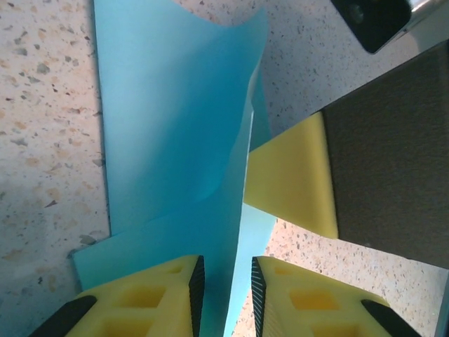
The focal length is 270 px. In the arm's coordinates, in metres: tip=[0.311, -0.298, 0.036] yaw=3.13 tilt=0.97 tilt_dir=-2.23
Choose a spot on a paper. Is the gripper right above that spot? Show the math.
Paper: at (168, 120)
Going straight down, the gripper lands at: (212, 266)
Gap right in the picture ≈ -0.014 m
Gap up in the picture ≈ 0.059 m
Picture right, in the arm's axes = (cos(yaw), sin(yaw)) = (cos(3.13), sin(3.13)) = (-1.000, 0.012)
Picture up, in the arm's axes = (-sin(yaw), cos(yaw)) = (-0.012, -1.000)
Move = gap right · picture right + gap up · picture up = -0.014 · (-1.000, 0.012) + 0.059 · (-0.012, -1.000) = (0.013, -0.059) m
New position = tip + move = (0.311, -0.298) + (0.013, -0.059) = (0.324, -0.357) m
Distance to move = √(0.013² + (-0.059)²) = 0.060 m
Lined up (within 0.02 m)? 0.060 ≥ 0.02, so no
